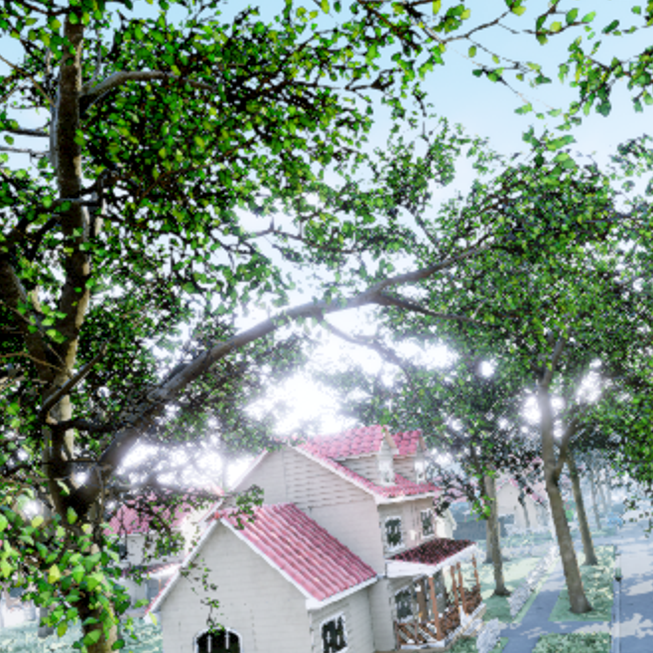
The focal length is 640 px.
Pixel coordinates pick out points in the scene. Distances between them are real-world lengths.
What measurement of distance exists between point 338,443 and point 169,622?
31.5 ft

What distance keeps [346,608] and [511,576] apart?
2168 cm

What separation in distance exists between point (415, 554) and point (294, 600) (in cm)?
719

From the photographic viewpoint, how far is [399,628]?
2379 centimetres

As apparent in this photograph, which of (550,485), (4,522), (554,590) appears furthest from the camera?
(554,590)

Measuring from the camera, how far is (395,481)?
28715 mm

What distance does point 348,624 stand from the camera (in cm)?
2238

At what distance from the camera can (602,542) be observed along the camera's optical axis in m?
52.1

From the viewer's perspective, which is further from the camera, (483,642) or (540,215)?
(483,642)

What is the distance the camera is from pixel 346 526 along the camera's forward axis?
25530 millimetres

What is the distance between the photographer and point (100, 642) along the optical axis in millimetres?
10503

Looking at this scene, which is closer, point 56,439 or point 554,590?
point 56,439

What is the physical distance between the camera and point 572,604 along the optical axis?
2726 centimetres

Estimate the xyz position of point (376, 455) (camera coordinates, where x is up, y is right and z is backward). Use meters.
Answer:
(-5.49, 2.17, -26.19)

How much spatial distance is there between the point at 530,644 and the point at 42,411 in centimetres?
2100

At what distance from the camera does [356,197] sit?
9130 mm

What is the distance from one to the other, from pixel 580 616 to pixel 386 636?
31.1ft

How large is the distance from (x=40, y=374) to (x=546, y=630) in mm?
22644

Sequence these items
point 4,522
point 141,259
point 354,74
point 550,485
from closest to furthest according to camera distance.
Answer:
point 4,522, point 354,74, point 141,259, point 550,485

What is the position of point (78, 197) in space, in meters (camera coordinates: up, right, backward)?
(1.92, -3.77, -10.73)

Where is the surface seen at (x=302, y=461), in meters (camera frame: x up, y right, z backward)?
(-5.87, -0.92, -27.00)

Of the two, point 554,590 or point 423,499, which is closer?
point 423,499

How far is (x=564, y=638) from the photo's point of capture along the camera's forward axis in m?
22.9
